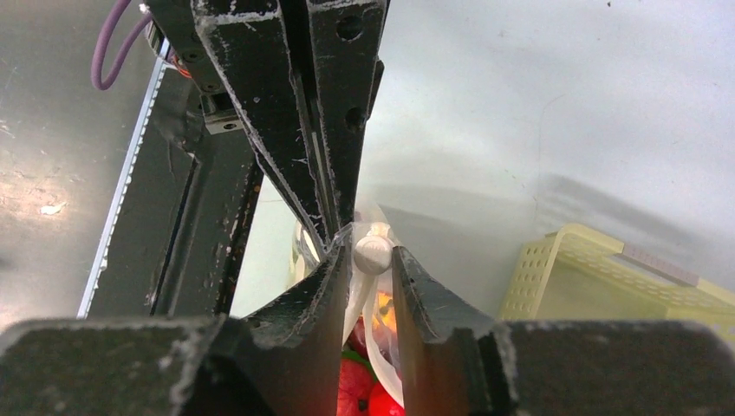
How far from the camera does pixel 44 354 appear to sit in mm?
33

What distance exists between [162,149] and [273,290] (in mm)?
192

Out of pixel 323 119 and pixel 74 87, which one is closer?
pixel 323 119

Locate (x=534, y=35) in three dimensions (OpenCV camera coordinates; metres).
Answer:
(0.203, -0.217, 0.459)

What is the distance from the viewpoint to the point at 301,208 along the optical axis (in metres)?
0.143

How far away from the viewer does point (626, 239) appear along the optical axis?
435mm

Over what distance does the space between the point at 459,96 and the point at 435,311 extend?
40.0 cm

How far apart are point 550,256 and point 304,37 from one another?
311 millimetres

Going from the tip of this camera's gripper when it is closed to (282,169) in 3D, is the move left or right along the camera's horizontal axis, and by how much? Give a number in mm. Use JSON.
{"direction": "left", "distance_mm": 30}

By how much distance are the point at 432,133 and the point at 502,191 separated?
103mm

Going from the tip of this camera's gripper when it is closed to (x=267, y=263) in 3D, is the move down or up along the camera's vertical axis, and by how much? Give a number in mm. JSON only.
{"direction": "down", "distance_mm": 40}

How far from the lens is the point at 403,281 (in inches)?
4.03

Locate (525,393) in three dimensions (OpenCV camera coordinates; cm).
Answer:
(1.3, 1.5, 3.1)

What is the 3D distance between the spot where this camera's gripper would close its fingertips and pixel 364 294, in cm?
1.7

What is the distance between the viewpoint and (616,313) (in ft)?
1.373

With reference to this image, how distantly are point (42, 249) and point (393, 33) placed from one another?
0.441 meters

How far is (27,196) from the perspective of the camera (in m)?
0.376

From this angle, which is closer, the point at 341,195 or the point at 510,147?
the point at 341,195

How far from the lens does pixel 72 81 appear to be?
0.396 meters

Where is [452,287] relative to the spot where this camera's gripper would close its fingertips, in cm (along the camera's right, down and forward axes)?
(9.1, 6.8, 25.8)

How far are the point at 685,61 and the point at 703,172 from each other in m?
0.146

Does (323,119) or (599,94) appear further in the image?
(599,94)

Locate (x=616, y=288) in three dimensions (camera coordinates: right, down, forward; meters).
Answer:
(0.282, 0.090, 0.423)

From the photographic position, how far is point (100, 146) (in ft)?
1.280

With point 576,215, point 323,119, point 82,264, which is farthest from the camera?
point 576,215

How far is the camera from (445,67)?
442 millimetres

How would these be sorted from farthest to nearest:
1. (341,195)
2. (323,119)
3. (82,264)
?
(82,264) > (341,195) > (323,119)
